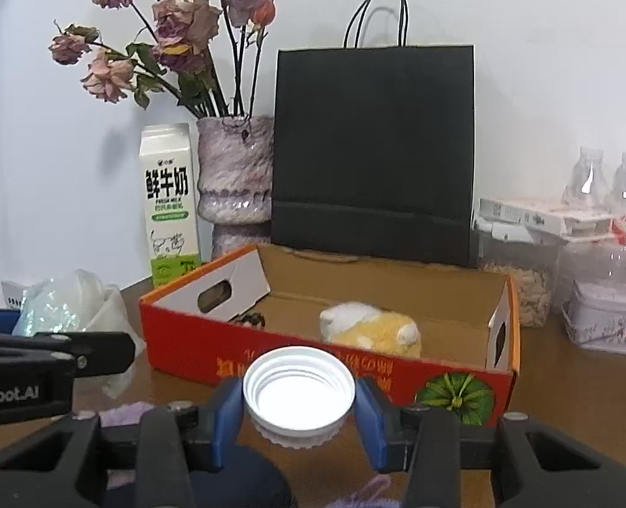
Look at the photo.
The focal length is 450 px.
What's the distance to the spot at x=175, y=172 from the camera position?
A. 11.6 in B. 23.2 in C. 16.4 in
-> B.
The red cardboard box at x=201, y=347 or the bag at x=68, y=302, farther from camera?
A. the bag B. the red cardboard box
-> B.
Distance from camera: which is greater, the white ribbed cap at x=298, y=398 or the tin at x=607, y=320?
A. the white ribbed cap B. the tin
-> B.
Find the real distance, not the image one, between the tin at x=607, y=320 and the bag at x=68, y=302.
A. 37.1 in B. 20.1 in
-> B.
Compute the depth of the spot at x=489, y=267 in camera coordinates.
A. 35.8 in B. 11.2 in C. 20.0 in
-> C.
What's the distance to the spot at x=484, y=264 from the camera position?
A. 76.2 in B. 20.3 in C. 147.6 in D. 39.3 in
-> B.
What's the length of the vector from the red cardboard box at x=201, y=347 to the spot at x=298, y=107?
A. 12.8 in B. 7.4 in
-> A.
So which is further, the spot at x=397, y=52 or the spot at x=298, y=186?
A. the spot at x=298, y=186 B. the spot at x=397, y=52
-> A.
